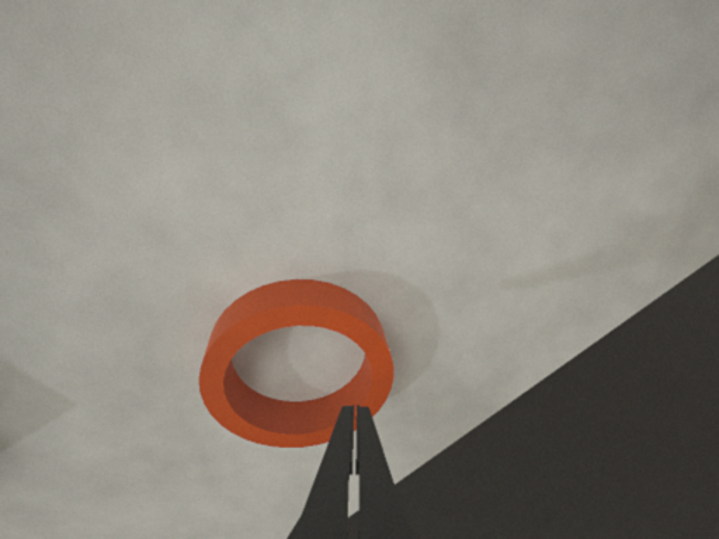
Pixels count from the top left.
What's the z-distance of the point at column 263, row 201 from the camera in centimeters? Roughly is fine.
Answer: 17 cm
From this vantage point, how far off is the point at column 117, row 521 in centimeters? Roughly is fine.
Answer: 27 cm
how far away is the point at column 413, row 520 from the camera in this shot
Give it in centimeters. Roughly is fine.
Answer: 194 cm
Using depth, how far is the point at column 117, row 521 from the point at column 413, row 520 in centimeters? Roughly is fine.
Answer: 204 cm
